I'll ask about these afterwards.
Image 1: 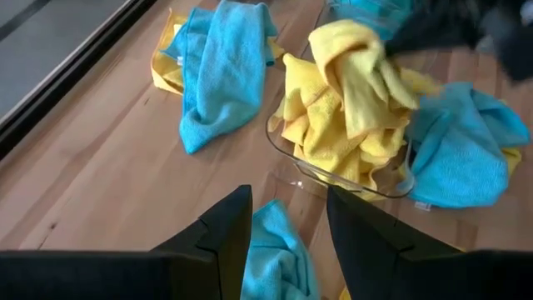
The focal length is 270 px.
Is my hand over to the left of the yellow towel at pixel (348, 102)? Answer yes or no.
yes
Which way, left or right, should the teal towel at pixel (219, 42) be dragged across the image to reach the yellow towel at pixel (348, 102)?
right
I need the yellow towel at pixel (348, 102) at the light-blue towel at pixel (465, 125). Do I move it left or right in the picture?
right
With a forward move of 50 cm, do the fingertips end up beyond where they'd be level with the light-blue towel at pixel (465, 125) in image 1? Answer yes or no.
yes
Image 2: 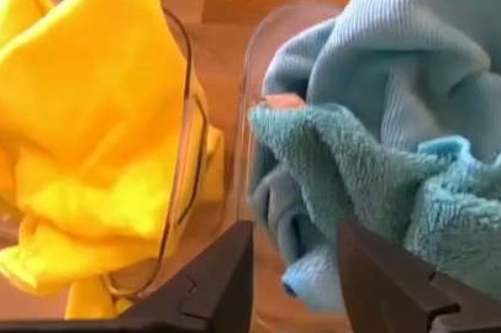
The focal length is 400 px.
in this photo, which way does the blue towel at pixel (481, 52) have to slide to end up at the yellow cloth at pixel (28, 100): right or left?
left
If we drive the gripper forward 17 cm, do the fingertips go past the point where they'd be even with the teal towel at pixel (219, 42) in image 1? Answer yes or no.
no
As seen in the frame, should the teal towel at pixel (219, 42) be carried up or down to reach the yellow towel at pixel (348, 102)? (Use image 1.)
down
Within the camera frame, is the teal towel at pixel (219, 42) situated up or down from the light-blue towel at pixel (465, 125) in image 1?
up
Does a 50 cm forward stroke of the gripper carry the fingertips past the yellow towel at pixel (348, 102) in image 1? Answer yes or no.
yes
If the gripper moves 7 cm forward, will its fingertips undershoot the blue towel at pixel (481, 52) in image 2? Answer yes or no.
yes
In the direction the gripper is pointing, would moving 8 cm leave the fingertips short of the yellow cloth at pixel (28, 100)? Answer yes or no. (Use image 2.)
yes
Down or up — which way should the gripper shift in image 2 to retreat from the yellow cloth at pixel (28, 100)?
down
